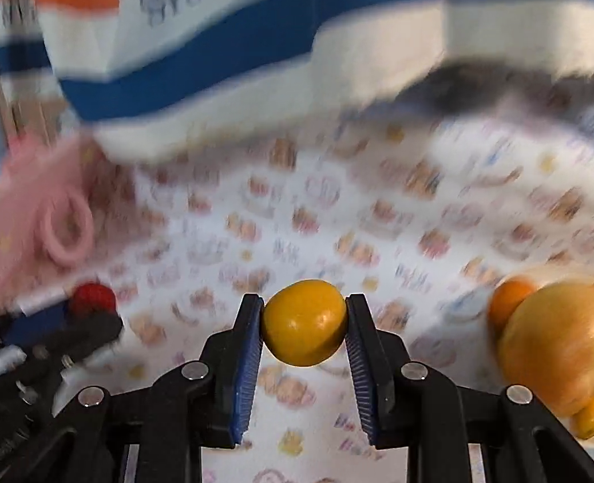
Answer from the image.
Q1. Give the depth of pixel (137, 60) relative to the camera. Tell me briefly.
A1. Somewhere near 0.293 meters.

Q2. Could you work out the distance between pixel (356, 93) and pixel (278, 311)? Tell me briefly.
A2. Looks like 0.127 meters.

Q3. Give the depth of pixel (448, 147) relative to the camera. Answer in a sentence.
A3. Its depth is about 0.255 meters.

